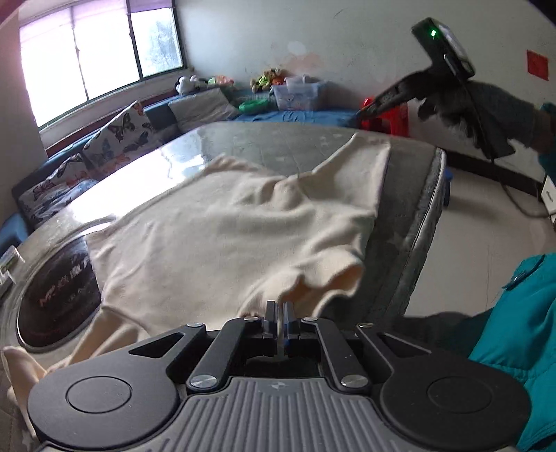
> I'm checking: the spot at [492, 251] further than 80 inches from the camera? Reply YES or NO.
NO
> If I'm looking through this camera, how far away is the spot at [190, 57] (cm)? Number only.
257.6
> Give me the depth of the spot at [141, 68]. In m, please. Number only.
2.246
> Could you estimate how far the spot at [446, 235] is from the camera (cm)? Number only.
126.4
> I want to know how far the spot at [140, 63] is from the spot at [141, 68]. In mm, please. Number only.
80
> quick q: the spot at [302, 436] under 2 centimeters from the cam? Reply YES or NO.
NO
